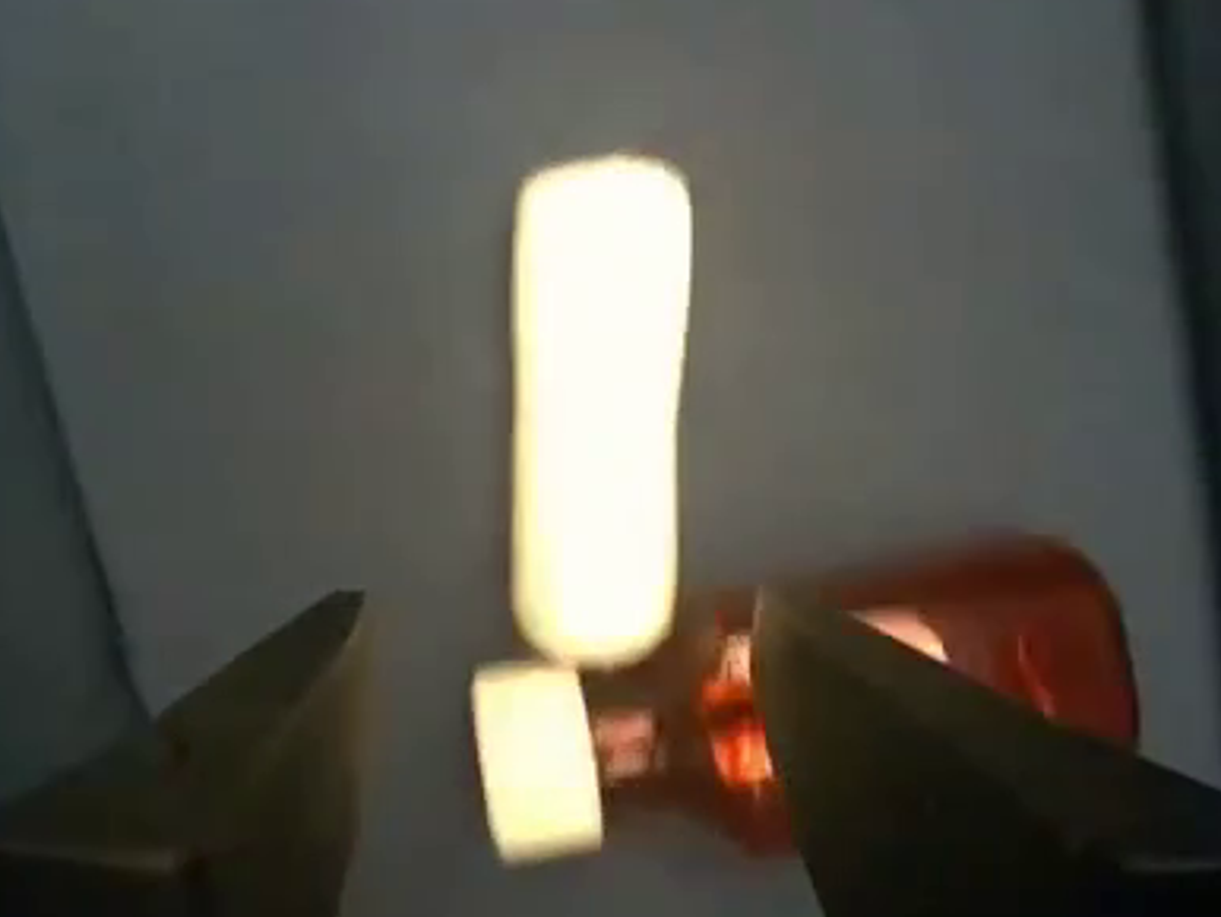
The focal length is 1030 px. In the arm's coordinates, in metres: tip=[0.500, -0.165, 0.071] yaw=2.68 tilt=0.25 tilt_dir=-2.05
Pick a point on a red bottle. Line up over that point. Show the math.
Red bottle: pixel (1035, 627)
Where the gripper would land: (524, 513)
Offset right in the picture: about 0.083 m
Offset up in the picture: about -0.016 m
Picture right, in the arm's axes = (cos(yaw), sin(yaw)) = (cos(2.68), sin(2.68)) = (-0.895, 0.445)
Picture up, in the arm's axes = (-sin(yaw), cos(yaw)) = (-0.445, -0.895)
Move = offset right * picture right + offset up * picture up = 0.083 * (-0.895, 0.445) + (-0.016) * (-0.445, -0.895) = (-0.067, 0.051) m
Goal = tip + move = (0.500, -0.165) + (-0.067, 0.051) = (0.433, -0.114) m
Distance to move = sqrt((-0.067)^2 + 0.051^2) = 0.084 m
Lined up before the move (within 0.02 m)? 0.084 >= 0.02, so no
